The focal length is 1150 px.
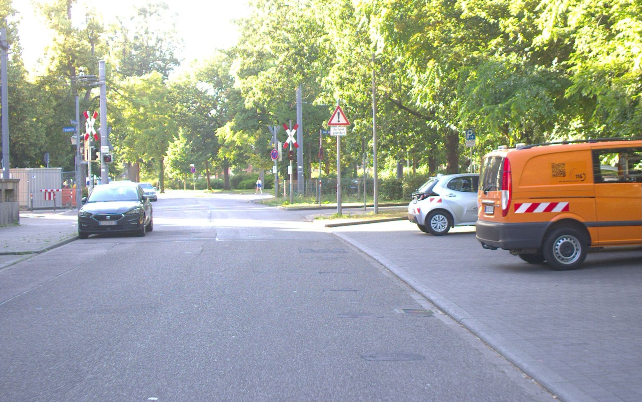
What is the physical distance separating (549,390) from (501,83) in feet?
60.1

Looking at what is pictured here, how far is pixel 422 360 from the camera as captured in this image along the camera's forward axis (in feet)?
32.5

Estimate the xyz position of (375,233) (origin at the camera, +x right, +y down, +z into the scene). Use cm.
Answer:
(149, 96, 2996)

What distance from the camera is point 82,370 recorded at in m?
9.36

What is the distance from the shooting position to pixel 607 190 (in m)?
17.5

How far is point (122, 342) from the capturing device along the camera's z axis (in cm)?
1099

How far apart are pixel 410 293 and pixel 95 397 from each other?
26.5 ft

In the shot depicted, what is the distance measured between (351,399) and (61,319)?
5967mm

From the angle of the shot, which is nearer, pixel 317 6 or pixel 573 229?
pixel 573 229

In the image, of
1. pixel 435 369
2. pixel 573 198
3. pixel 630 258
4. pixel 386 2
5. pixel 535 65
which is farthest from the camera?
pixel 386 2

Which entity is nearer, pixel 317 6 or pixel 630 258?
pixel 630 258

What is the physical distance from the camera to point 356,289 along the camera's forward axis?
16215 mm

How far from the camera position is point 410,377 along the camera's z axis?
8991 mm

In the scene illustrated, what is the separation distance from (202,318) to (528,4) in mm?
15340

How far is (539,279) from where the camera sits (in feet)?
54.2

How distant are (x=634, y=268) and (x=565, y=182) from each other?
5.34ft

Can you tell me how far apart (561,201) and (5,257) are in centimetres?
1205

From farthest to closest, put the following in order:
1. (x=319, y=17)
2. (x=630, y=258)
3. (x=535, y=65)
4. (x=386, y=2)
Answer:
(x=319, y=17) > (x=386, y=2) > (x=535, y=65) > (x=630, y=258)

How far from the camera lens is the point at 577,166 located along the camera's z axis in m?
17.5

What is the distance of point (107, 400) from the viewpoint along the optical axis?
8.02 m

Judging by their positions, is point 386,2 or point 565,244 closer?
point 565,244

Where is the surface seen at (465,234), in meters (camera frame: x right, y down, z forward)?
(3.55, 0.90, 27.61)

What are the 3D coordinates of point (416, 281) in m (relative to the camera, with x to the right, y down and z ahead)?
(1.46, 1.25, 17.04)
